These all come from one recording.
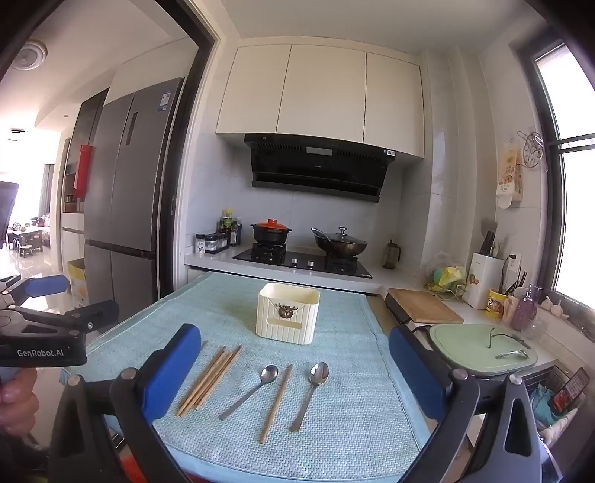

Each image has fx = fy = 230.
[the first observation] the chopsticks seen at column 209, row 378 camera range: 402 mm.
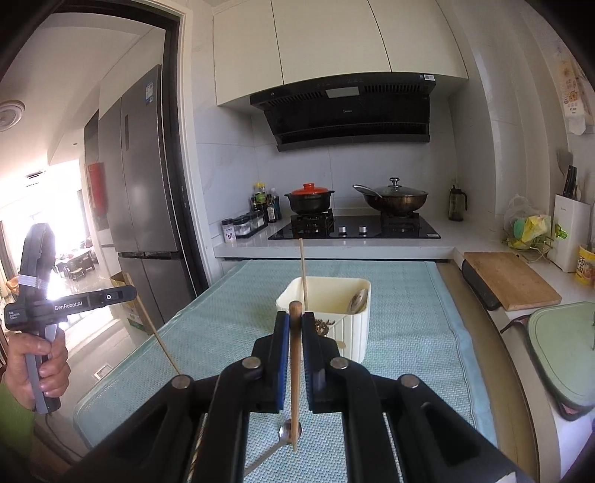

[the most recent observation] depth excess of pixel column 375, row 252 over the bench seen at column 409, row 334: 372 mm.
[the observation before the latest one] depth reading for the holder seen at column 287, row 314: 580 mm.
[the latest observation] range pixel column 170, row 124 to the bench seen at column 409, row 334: 1156 mm.
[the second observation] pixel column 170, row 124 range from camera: 786 mm.
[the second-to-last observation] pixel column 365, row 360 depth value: 540 mm.
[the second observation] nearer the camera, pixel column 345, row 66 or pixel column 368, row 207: Pixel column 345, row 66.
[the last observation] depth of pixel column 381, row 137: 1044 mm.
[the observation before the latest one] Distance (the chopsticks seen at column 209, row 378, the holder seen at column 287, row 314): 260 mm.
